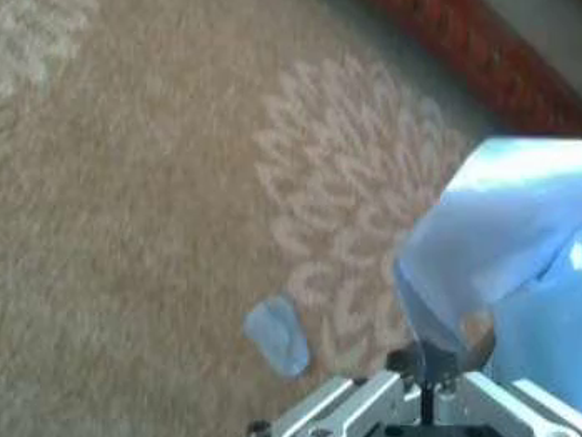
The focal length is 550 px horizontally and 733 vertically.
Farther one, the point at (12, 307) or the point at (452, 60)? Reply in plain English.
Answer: Probably the point at (452, 60).
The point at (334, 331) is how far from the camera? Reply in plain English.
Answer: That's 49.7 cm.
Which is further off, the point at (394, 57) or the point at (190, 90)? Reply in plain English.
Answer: The point at (394, 57) is the farther one.
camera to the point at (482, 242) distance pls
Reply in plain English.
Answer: Roughly 18.9 cm.
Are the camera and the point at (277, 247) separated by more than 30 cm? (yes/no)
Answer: yes
